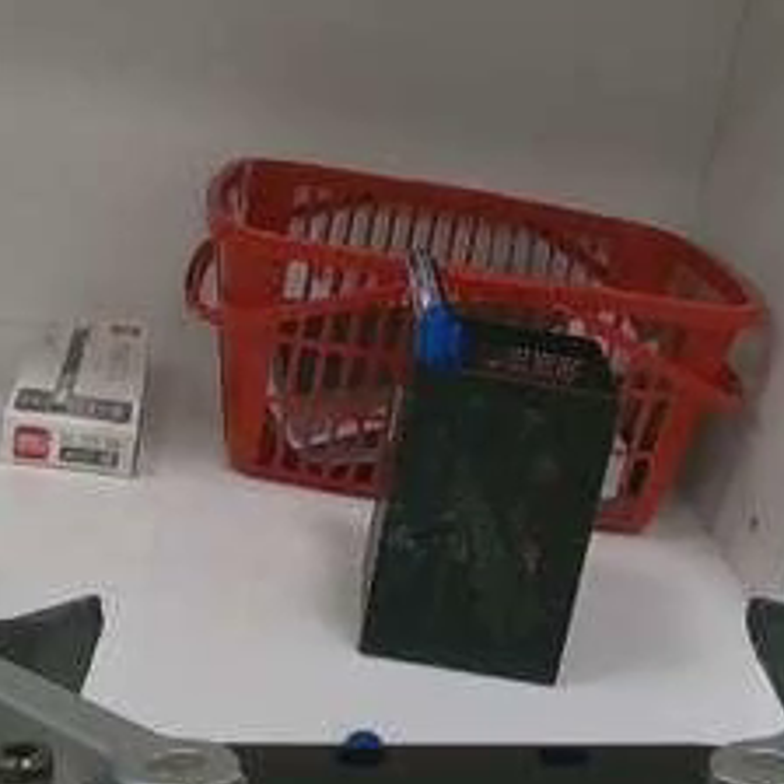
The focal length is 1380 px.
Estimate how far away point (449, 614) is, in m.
0.461
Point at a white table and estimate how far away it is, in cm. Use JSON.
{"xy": [138, 596], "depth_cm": 47.7}
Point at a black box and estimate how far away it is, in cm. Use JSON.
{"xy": [488, 509], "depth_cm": 45.1}
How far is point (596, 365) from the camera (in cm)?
48.7
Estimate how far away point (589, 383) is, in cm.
48.4
